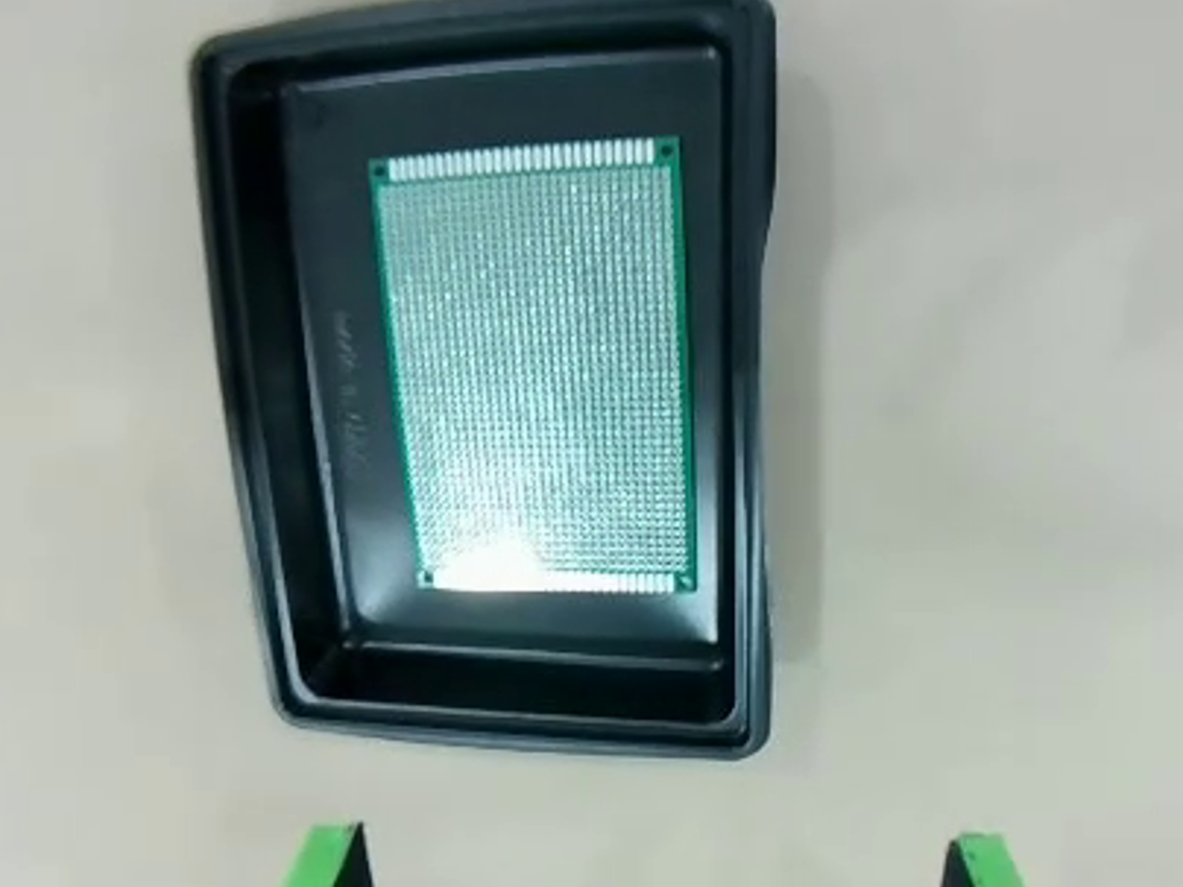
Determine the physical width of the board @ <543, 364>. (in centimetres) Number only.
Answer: 7.9
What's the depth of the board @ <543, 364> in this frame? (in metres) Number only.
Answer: 0.266
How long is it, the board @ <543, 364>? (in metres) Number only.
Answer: 0.120
